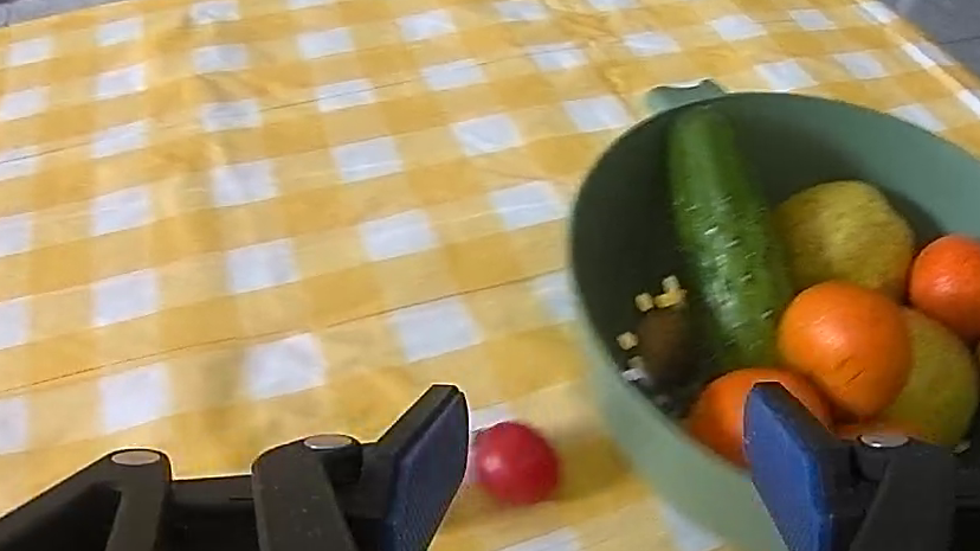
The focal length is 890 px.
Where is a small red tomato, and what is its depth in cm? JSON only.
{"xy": [518, 463], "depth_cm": 28.8}
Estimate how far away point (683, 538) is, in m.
0.294
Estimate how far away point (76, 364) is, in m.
0.310
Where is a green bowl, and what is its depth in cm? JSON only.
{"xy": [838, 114], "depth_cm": 36.7}
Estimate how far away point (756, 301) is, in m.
0.298
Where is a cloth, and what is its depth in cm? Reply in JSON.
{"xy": [128, 173], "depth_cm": 39.5}
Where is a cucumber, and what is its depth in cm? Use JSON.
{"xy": [726, 244], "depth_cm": 30.7}
